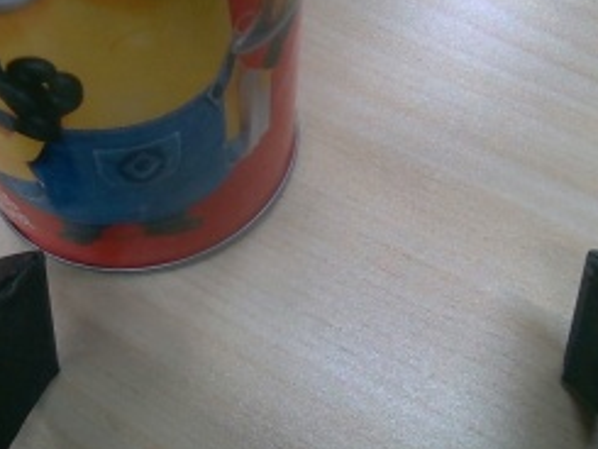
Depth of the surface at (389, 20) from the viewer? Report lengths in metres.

About 0.141 m.

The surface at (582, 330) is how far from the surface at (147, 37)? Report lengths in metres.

About 0.074 m.

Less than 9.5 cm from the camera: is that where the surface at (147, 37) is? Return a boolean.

True

